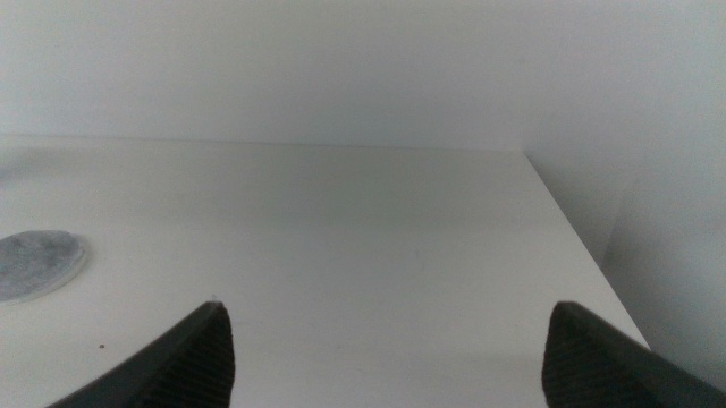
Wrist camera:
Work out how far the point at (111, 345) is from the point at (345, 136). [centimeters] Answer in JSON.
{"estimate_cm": 38.3}
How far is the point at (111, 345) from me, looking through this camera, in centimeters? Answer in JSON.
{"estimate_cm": 33.3}
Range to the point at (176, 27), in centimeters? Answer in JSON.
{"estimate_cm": 57.0}
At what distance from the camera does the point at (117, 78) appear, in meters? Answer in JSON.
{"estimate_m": 0.600}
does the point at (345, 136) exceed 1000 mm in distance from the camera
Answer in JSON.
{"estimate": false}
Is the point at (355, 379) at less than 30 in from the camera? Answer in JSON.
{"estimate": true}
